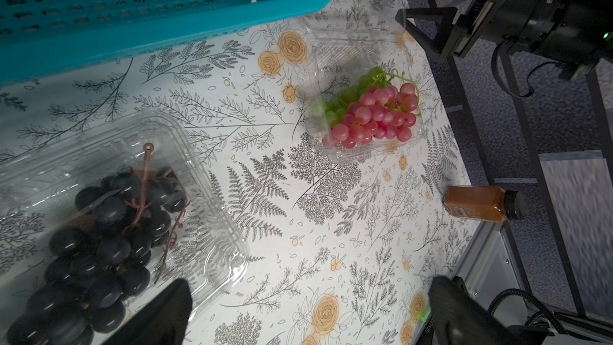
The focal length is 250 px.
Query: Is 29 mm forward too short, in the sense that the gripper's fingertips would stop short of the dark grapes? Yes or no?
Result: yes
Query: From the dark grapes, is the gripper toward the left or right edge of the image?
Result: right
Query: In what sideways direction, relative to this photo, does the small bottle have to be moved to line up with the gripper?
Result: left
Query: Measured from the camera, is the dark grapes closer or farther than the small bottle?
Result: closer
